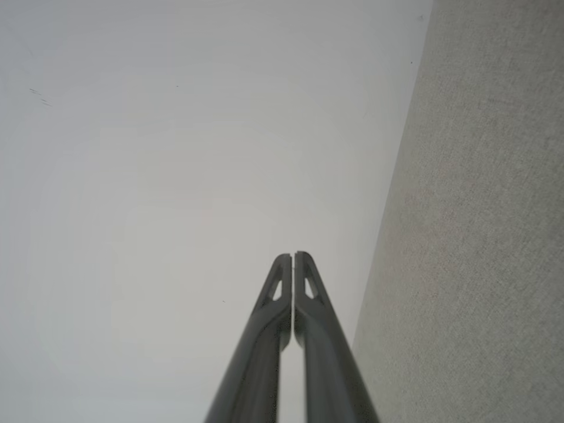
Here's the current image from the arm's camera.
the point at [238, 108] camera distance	19.5 inches
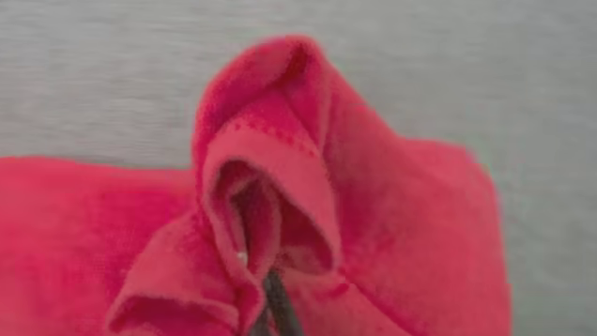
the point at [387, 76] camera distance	7.2 inches
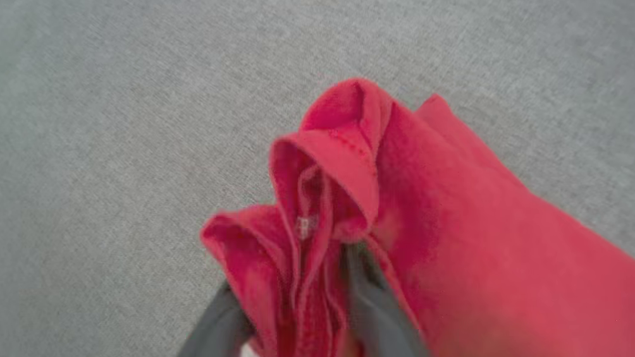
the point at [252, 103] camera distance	5.9 inches
